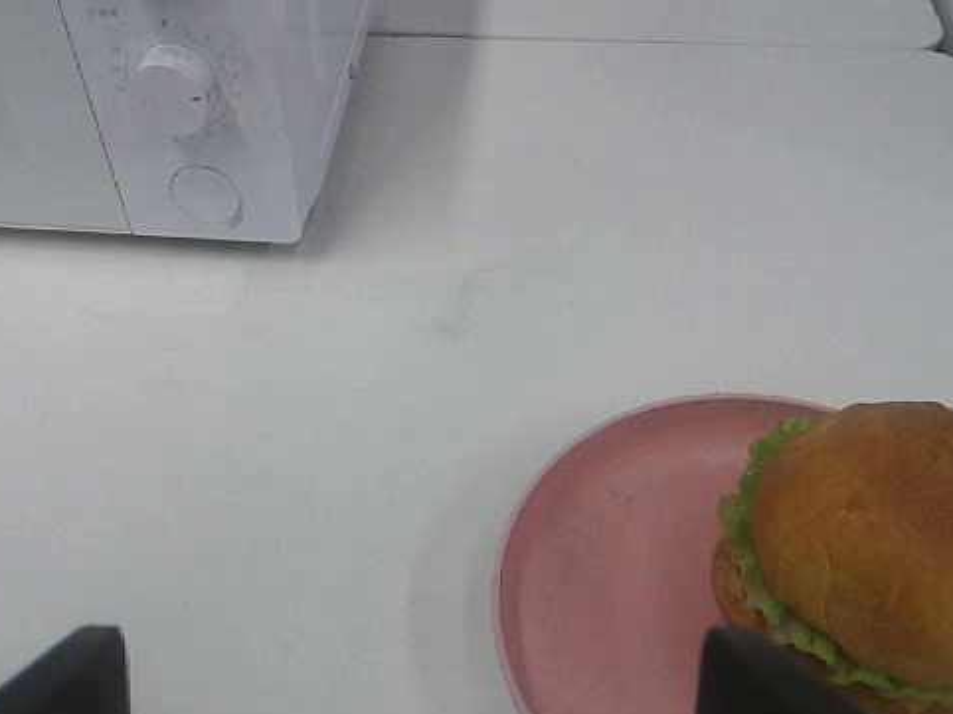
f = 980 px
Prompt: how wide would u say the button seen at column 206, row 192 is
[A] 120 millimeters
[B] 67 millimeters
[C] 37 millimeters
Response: [C]

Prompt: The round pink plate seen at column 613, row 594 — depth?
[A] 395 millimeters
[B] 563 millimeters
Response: [A]

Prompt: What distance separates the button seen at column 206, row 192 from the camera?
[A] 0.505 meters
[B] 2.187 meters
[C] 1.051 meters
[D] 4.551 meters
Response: [A]

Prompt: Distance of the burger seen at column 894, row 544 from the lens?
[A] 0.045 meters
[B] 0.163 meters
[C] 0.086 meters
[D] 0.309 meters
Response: [D]

